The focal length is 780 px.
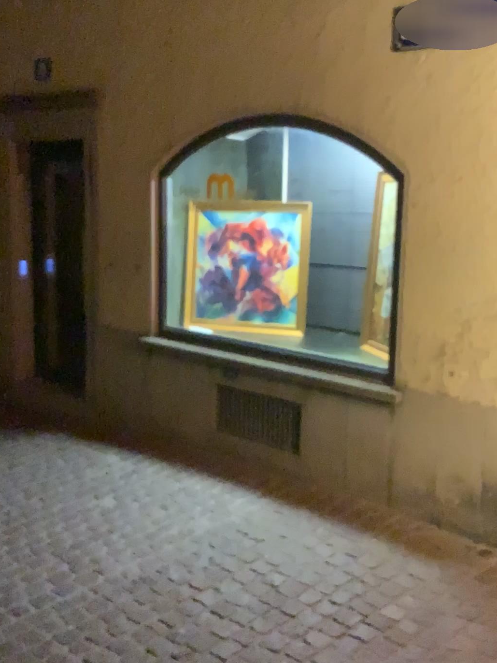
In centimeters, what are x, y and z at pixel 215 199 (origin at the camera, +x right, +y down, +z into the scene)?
(-21, -83, 489)

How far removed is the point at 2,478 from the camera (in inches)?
187

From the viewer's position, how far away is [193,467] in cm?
505

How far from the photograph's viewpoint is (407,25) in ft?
12.4

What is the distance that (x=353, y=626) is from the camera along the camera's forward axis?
3.10 meters

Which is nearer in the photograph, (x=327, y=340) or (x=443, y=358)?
(x=443, y=358)

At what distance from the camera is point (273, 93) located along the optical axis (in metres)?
4.42

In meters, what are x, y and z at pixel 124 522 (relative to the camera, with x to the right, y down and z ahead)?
(-0.63, 0.98, 4.12)

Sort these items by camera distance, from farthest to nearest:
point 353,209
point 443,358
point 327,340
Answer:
point 327,340 > point 353,209 > point 443,358

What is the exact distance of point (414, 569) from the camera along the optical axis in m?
3.55

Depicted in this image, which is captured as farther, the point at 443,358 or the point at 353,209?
the point at 353,209

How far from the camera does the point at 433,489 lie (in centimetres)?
402

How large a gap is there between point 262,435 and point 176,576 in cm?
139

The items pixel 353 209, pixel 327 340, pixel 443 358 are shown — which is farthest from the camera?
pixel 327 340

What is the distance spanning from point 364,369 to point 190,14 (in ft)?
7.99

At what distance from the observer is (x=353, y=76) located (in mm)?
4038

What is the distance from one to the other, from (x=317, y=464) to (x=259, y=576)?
3.66 feet

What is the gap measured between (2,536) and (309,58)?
2.96m

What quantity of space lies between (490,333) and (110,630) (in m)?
2.12

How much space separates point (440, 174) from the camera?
3767mm

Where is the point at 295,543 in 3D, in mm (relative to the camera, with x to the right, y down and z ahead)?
(228, 1020, 3812)

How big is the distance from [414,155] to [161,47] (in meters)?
1.98

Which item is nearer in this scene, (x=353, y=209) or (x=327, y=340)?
(x=353, y=209)
